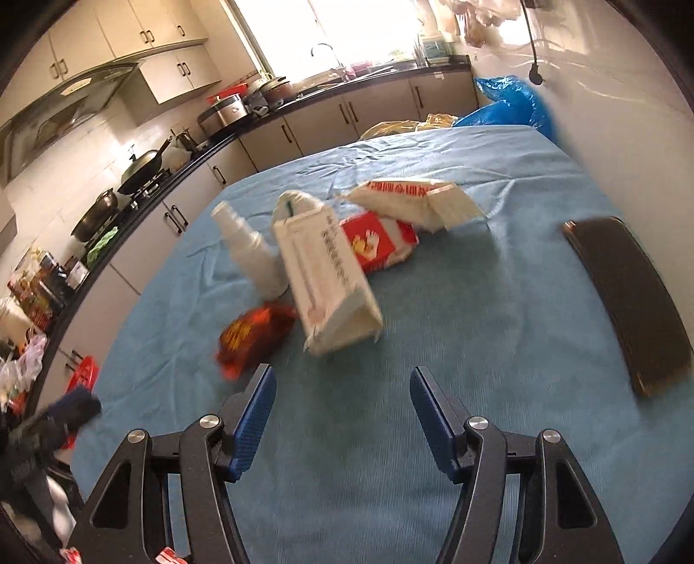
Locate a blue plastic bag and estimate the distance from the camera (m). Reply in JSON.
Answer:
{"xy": [512, 103], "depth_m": 0.442}

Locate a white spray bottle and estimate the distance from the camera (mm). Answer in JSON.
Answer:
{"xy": [251, 251], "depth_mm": 201}

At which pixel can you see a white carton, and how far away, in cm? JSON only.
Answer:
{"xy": [325, 277], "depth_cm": 18.7}

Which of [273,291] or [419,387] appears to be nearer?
[419,387]

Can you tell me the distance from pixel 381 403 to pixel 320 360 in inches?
2.17

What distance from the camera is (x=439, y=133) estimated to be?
385 mm

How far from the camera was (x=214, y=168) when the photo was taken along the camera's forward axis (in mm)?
1236

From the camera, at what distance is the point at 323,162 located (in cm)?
44.4

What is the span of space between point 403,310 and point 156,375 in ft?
0.863

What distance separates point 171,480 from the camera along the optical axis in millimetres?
146

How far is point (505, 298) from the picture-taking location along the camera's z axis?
0.160 meters

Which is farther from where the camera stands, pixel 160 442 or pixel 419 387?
pixel 419 387

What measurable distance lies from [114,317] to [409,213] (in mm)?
1082

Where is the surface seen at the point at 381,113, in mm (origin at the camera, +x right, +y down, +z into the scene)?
(209, -997, 1158)

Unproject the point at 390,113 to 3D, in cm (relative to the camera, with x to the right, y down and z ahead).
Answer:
(25.4, -99.2, 114.7)

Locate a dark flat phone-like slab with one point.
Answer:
[625, 299]

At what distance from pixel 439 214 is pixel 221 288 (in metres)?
0.241

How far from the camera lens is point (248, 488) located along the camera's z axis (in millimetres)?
133

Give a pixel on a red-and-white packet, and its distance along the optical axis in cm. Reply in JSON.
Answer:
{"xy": [377, 241], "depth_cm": 21.2}

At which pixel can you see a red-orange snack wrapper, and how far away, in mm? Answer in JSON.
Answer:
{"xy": [251, 336], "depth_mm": 180}

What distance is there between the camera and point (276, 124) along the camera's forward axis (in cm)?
130.9

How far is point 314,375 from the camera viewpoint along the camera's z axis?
0.175 m

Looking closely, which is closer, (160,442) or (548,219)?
(160,442)
